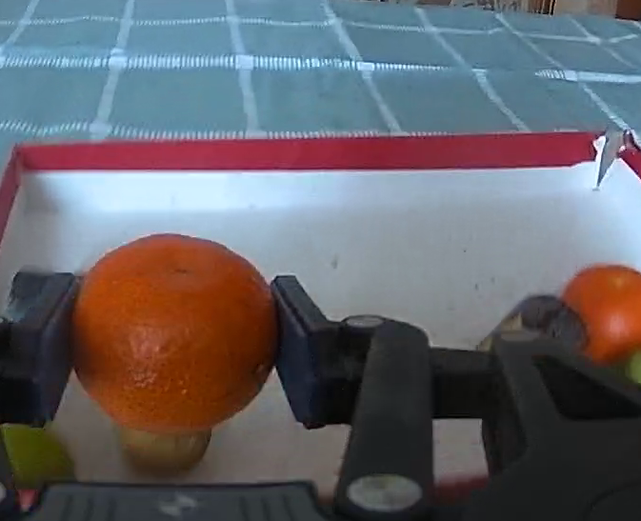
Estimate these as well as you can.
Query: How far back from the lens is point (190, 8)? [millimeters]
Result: 570
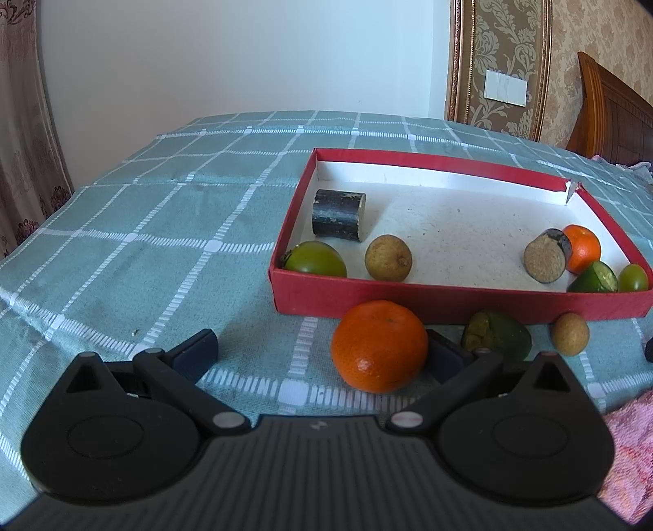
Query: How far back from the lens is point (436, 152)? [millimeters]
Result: 389
